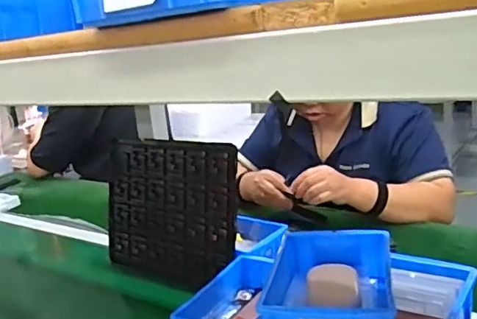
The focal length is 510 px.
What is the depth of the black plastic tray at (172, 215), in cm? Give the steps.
Edge pixels: (172, 139), (172, 284)
Real size ≈ 26.1 cm
Size in pixels = 284 - 139 = 145 px
Distance from the camera = focal length * real size / size in pixels = 510 * 26.1 / 145 = 91.8 cm
